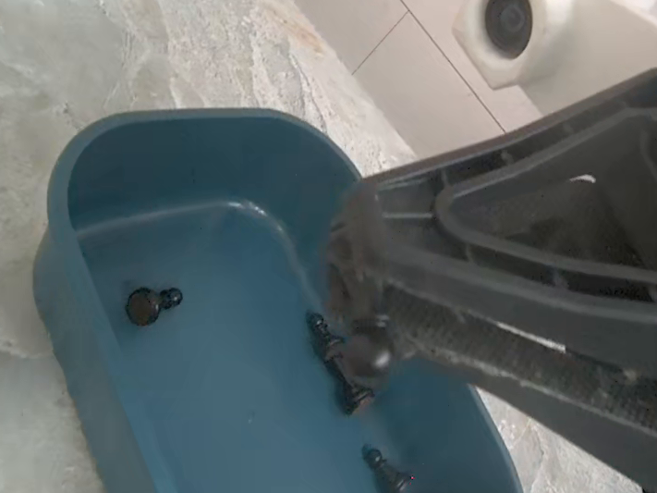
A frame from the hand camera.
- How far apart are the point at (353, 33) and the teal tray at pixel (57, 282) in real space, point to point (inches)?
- That's roughly 16.2 inches.
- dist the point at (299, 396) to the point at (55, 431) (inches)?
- Just about 4.5 inches.
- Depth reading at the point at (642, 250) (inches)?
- 4.5 inches.
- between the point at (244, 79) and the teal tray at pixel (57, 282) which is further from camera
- The farther one is the point at (244, 79).
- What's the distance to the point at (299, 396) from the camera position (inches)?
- Roughly 13.2 inches from the viewpoint.
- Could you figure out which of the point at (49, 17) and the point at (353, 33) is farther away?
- The point at (353, 33) is more distant.
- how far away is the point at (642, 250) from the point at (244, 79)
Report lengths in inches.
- About 14.1 inches.
